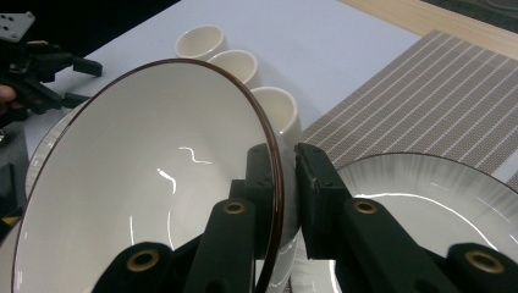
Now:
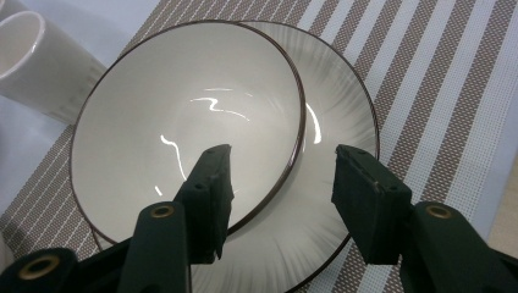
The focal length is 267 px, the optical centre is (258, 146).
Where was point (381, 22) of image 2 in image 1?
out of view
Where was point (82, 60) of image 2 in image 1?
[300, 135]
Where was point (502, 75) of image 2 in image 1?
out of view
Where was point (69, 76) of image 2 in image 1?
[290, 147]
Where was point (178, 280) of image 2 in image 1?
on the gripper
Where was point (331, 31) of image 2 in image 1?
out of view
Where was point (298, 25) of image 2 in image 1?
[495, 172]
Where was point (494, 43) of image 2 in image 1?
out of view
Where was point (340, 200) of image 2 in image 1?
on the gripper
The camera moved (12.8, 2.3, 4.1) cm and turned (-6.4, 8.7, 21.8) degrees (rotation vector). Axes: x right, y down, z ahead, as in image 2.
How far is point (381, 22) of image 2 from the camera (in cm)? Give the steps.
Match in image 1: out of view, so can't triangulate
Depth ≈ 19.8 cm
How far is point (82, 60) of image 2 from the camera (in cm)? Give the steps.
Match in image 1: (300, 135)
Lens distortion: small
Without the rotation = (300, 135) rotated by (6.4, -8.7, -21.8) degrees = (248, 99)
Shift in x = 248 − 82 = 166 px
Pixels from centre = 248 − 258 = -10 px
Depth = (focal length × move right − pixels from centre × move ahead) ÷ shift = (267 × 12.8 − (-10) × 4.1) ÷ 166 = (3417.6 − (-41)) ÷ 166 = 3458.6 ÷ 166 = 20.8 cm
